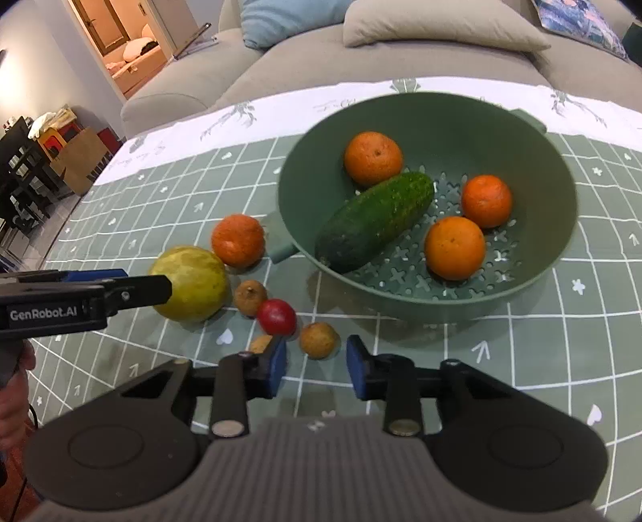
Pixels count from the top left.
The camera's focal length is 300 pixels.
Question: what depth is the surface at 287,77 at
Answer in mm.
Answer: 510 millimeters

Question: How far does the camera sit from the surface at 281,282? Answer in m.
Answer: 0.243 meters

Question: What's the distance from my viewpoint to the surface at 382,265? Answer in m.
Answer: 0.229 meters

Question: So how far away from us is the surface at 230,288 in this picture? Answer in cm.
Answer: 25.5 centimeters

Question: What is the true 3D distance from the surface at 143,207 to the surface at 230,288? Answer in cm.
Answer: 24.1 centimeters

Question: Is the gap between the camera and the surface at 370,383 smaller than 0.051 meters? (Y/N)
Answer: N

